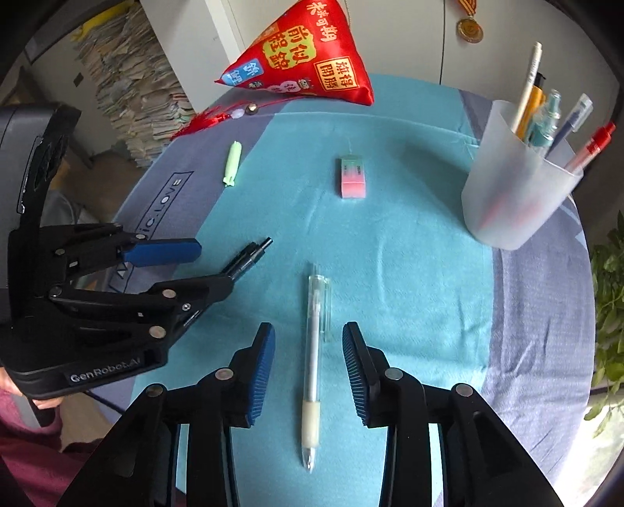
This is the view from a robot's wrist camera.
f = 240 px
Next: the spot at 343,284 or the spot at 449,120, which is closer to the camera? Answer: spot at 343,284
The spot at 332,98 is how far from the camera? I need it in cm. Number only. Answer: 27.2
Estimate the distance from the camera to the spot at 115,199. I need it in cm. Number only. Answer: 121.2
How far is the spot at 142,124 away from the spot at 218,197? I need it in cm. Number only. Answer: 125.5
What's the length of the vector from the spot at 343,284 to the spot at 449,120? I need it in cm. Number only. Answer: 25.4
